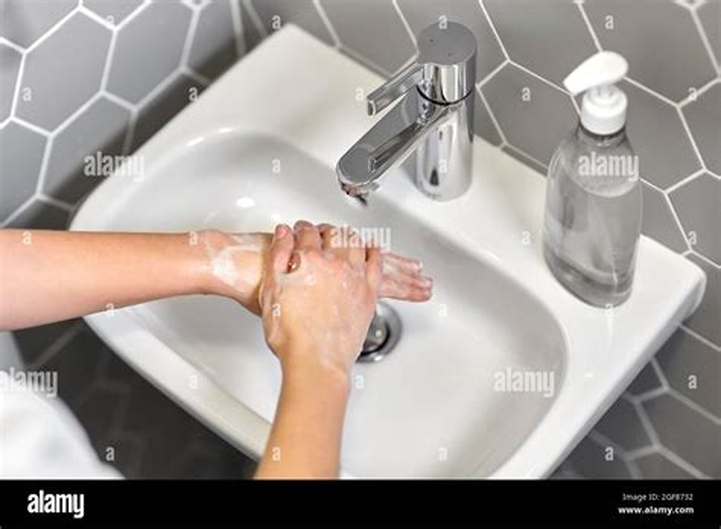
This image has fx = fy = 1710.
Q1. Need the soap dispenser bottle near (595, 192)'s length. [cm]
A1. approximately 17.3 cm

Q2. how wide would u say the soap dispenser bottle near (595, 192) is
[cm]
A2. approximately 6.4 cm

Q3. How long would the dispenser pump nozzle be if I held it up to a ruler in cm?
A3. approximately 5.2 cm

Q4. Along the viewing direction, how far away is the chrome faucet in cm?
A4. approximately 119.4 cm

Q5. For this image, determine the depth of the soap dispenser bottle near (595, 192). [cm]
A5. approximately 115.6 cm

